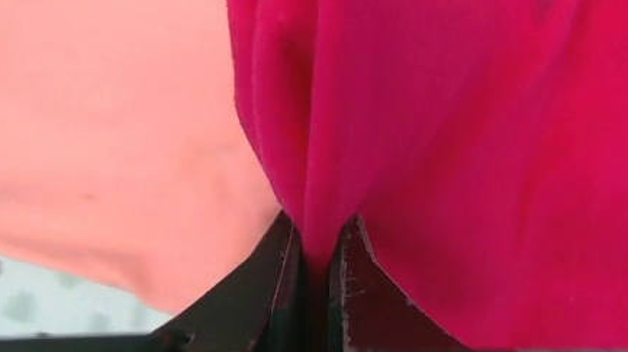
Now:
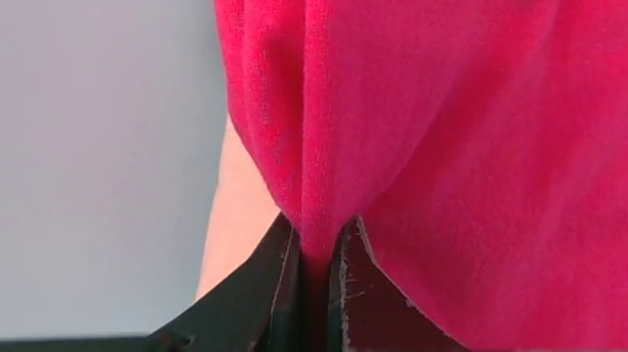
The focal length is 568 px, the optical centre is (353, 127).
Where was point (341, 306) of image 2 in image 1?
on the gripper
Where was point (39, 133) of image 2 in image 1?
out of view
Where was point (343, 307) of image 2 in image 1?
on the gripper
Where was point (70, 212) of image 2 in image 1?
out of view
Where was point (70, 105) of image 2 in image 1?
out of view
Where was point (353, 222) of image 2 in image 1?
on the gripper
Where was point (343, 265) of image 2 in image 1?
on the gripper
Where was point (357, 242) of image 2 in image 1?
on the gripper
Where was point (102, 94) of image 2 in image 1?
out of view
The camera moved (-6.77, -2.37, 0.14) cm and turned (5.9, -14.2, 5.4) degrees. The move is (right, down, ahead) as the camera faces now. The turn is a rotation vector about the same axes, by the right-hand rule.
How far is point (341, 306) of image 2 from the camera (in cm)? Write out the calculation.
In image 1: it moves with the camera, so can't triangulate
Depth ≈ 8.4 cm
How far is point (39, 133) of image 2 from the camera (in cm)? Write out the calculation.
In image 1: out of view, so can't triangulate
Depth ≈ 31.8 cm
